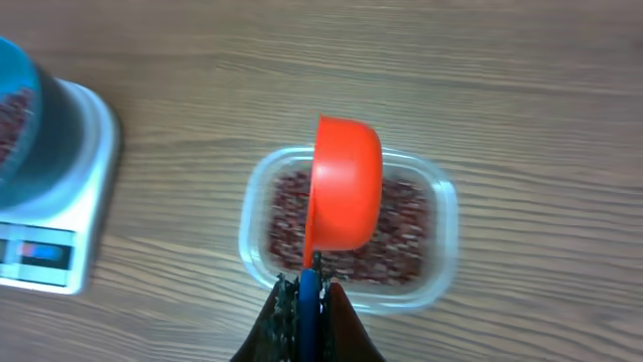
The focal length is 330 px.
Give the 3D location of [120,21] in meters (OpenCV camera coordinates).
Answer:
(-0.251, -0.199, 0.407)

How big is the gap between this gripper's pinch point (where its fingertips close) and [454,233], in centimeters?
16.5

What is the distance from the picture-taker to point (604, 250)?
0.278 meters

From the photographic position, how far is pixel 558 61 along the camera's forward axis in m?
0.322

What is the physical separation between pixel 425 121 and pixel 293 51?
164mm

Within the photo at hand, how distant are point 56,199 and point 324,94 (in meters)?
0.292

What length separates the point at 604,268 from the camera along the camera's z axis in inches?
10.83

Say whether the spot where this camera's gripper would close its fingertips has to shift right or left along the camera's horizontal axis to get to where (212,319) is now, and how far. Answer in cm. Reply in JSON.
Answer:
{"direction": "left", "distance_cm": 10.1}

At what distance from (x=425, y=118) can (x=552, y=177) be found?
12.7 centimetres

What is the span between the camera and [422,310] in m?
0.286

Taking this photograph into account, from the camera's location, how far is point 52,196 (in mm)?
320

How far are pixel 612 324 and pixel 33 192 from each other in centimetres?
51.5

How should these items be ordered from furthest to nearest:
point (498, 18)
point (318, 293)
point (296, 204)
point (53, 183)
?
point (498, 18), point (53, 183), point (296, 204), point (318, 293)

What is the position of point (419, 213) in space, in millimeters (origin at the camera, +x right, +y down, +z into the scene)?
(84, 29, 273)

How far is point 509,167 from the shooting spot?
1.001 ft

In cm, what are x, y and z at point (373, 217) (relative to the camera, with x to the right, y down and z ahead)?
(2.3, 1.6, 13.6)

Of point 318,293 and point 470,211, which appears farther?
point 470,211

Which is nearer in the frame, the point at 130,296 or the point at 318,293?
the point at 318,293

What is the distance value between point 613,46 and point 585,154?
11.8 cm

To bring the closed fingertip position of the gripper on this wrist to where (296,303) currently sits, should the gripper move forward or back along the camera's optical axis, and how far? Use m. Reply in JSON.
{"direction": "back", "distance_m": 0.018}

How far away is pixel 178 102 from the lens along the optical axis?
369mm

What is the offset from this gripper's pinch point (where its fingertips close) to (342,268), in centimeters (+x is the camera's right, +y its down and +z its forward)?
(2.0, 4.1, 18.1)

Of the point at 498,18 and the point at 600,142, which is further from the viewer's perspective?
the point at 498,18

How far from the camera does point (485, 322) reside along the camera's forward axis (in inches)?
10.93

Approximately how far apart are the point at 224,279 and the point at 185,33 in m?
0.290

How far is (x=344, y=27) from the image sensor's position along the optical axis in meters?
0.363

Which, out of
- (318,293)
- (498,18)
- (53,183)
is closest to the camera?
(318,293)
